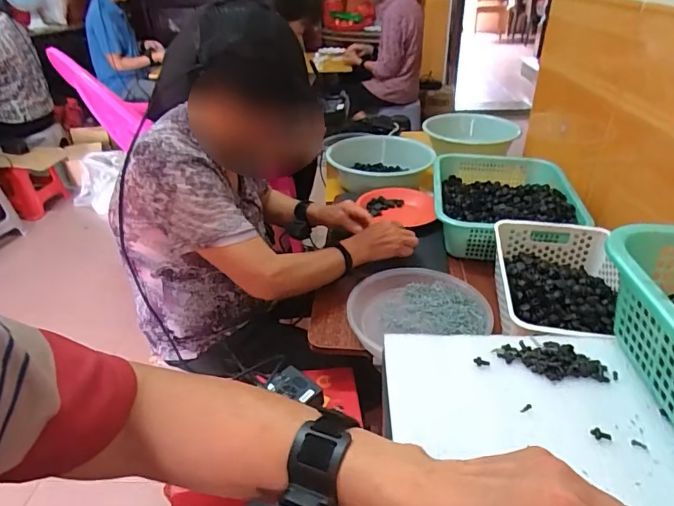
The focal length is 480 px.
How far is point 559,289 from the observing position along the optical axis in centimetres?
78.8

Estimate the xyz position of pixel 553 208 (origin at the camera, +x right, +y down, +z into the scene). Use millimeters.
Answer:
(466, -96, 1031)

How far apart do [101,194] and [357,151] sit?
1762 mm

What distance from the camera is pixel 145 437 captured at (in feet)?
1.119

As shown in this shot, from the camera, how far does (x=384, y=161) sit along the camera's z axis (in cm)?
153.9

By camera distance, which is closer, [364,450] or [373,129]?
[364,450]

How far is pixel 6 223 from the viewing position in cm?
245.4

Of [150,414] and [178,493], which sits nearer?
[150,414]

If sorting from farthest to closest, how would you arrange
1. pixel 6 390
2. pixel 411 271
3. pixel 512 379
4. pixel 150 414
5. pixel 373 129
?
pixel 373 129
pixel 411 271
pixel 512 379
pixel 150 414
pixel 6 390

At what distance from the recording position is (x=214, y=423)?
33.6cm

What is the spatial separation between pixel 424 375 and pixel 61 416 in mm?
293

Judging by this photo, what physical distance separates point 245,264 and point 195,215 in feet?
0.391

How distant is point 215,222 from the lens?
0.806 metres

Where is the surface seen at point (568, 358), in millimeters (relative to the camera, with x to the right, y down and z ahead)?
(214, 98, 444)

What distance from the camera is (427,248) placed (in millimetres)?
1042

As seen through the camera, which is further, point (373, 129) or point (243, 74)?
point (373, 129)

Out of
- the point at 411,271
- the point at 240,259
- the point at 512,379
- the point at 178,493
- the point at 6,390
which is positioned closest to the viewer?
the point at 6,390

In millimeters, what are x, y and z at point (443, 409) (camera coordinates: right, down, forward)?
(93, 136, 419)

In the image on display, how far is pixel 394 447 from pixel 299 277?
51.8 cm

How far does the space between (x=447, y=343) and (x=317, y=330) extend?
15.06 inches

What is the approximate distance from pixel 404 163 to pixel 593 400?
1.187 metres

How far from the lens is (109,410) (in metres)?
0.325

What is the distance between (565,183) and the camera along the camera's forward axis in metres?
1.178
